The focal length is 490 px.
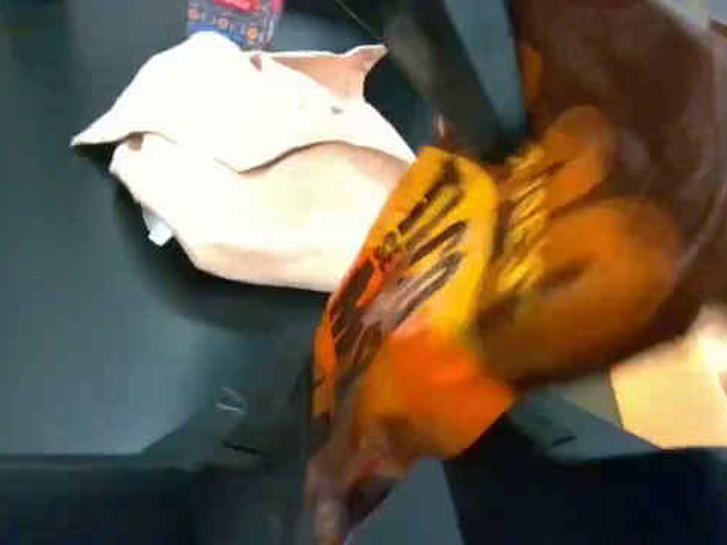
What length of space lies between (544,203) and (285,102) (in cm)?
25.0

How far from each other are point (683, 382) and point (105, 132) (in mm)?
340

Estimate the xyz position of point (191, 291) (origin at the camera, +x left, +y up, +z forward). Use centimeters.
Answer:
(9.0, -1.0, 25.2)

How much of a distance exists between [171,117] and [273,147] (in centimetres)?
6.1

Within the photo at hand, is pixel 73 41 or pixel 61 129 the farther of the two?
pixel 73 41

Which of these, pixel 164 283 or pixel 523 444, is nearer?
pixel 523 444

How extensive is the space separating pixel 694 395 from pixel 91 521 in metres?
0.271

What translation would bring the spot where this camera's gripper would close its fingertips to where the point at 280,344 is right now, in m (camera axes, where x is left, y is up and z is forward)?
(0.046, -0.019, 0.141)

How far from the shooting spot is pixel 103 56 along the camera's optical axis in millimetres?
335

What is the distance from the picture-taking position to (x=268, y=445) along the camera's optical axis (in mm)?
61

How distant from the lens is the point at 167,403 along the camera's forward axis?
217 millimetres

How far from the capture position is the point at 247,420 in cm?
6.5

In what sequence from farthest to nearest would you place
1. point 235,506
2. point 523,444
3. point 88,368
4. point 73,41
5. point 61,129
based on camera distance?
point 73,41 > point 61,129 > point 88,368 > point 523,444 > point 235,506

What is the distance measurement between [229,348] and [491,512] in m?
0.186

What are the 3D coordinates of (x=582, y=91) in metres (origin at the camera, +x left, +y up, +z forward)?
(-0.031, 0.026, 0.072)

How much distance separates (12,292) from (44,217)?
4.8cm

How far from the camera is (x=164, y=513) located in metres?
0.034

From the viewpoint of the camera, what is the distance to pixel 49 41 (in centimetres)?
32.8

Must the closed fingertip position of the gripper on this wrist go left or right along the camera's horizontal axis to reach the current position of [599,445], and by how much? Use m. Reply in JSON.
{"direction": "right", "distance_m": 0.026}

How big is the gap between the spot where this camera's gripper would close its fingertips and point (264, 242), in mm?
150

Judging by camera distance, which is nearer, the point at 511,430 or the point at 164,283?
the point at 511,430

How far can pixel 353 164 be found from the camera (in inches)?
9.69

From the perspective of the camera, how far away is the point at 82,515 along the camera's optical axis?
0.034 m

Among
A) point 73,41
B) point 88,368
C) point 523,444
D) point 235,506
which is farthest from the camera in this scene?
point 73,41

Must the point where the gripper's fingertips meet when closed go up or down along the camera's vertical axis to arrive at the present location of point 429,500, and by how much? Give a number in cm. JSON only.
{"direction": "down", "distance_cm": 8.7}

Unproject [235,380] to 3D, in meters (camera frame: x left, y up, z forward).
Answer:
(0.062, -0.052, 0.232)

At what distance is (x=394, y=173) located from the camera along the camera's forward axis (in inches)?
9.90
